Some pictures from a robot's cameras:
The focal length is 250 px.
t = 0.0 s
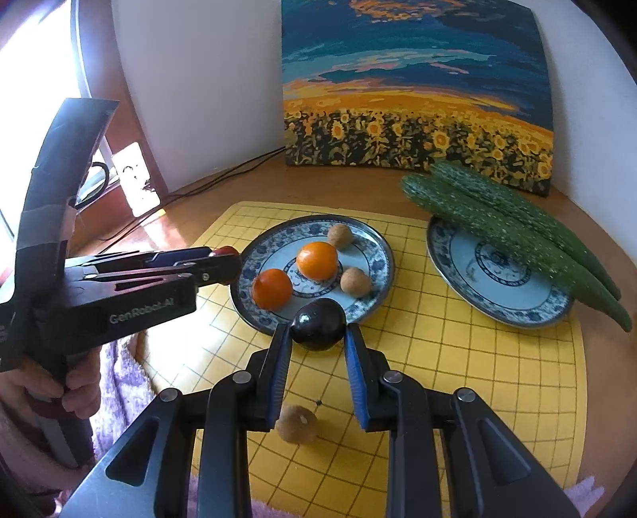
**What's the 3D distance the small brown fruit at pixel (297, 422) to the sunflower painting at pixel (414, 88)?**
approx. 17.3 inches

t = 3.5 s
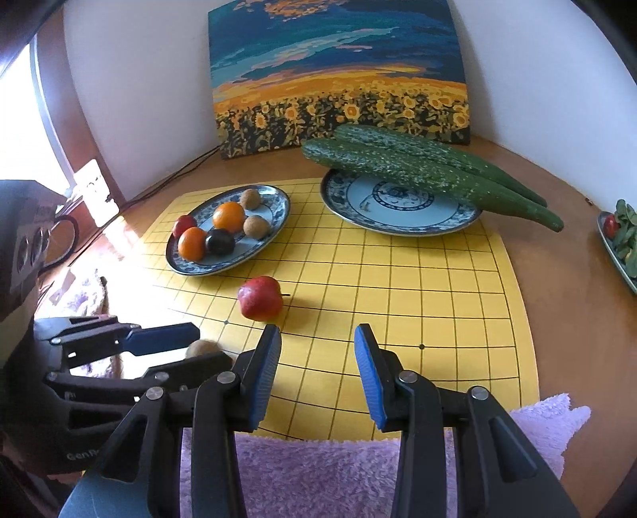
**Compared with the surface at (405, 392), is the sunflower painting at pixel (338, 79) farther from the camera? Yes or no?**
yes

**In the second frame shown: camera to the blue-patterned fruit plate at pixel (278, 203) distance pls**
approx. 10.3 inches

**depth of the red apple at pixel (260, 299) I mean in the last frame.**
approx. 6.1 inches

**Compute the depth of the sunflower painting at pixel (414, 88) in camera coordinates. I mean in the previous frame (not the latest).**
approx. 11.4 inches

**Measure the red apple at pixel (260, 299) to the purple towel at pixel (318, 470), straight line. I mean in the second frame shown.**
approx. 4.3 inches

